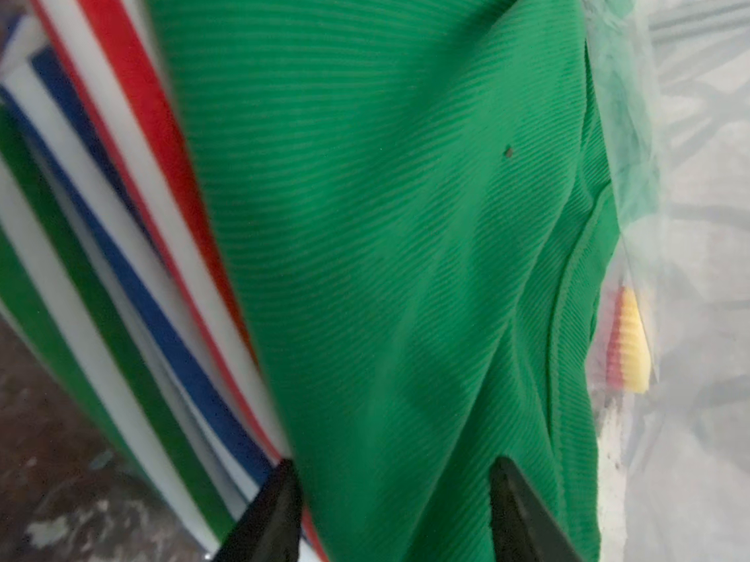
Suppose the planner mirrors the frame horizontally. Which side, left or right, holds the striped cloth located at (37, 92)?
Right
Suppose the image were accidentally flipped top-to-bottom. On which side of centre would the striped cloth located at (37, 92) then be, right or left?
Left
